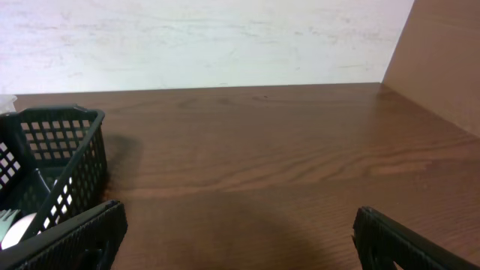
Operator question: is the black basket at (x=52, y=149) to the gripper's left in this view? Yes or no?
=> yes
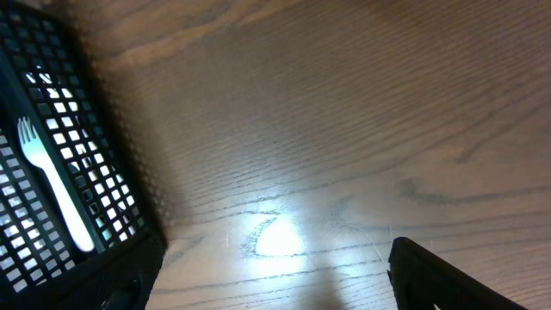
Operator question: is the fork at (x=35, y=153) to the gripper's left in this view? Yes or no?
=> yes
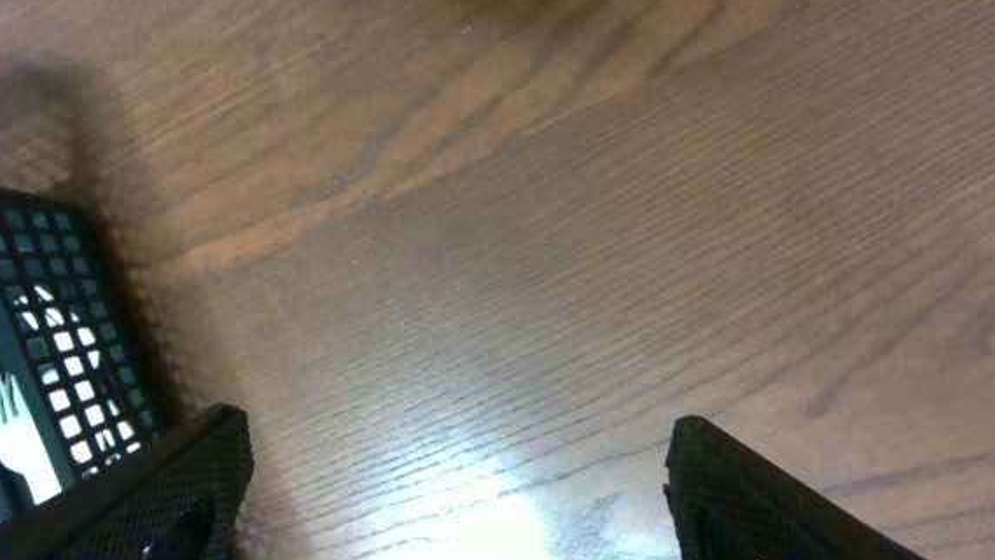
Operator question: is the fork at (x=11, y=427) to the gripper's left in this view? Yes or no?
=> yes
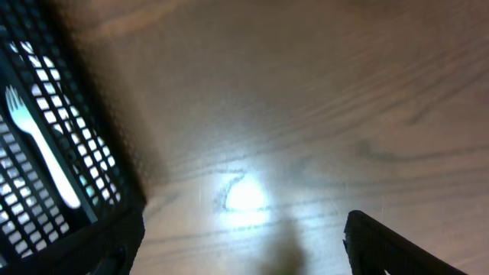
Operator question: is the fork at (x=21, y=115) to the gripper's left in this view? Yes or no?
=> yes
